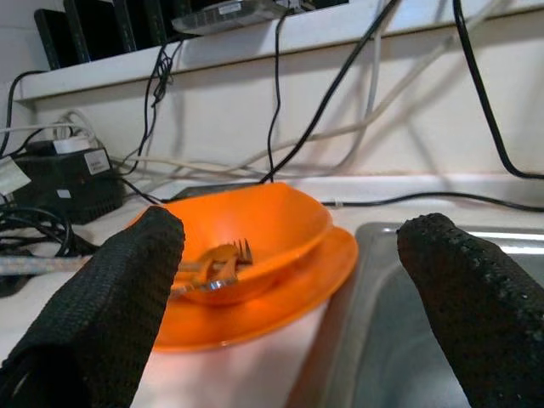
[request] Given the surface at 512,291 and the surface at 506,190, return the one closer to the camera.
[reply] The surface at 512,291
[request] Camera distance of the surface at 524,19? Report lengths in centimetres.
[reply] 32.8 centimeters
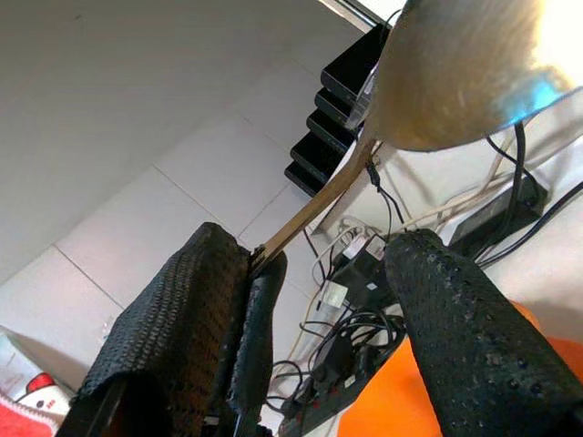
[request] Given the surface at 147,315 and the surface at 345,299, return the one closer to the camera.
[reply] The surface at 147,315
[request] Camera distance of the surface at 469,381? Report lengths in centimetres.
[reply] 6.3 centimeters
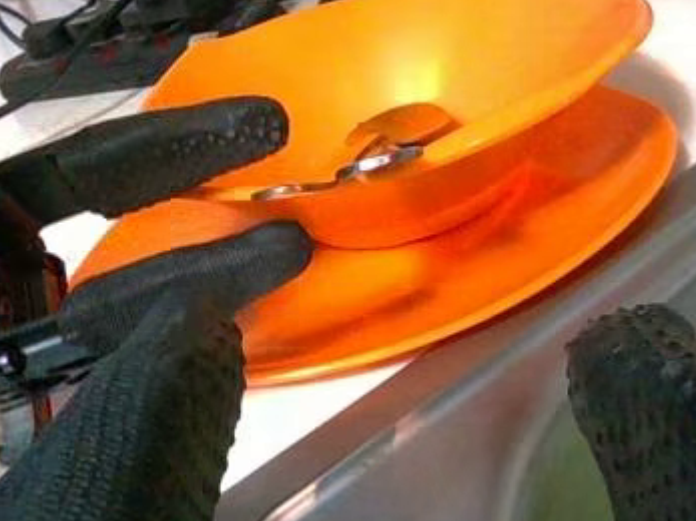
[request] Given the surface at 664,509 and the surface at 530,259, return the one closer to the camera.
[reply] The surface at 664,509
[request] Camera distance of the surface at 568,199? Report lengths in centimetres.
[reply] 26.8 centimeters
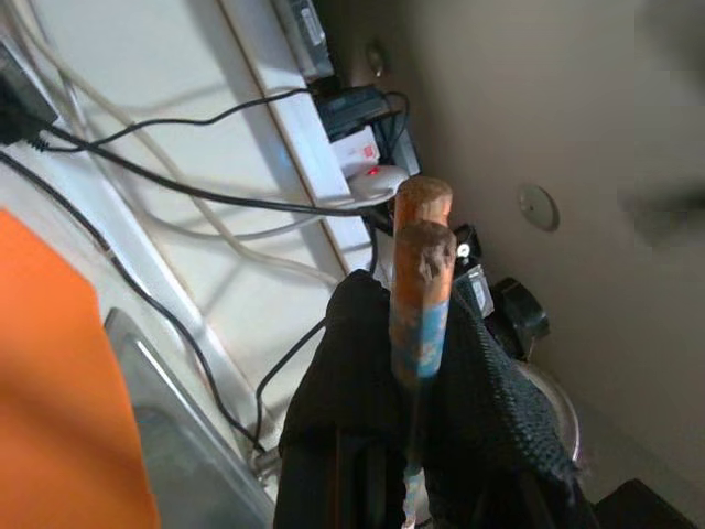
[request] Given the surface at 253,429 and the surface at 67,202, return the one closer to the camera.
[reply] The surface at 67,202
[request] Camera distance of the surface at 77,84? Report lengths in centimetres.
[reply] 36.0 centimeters
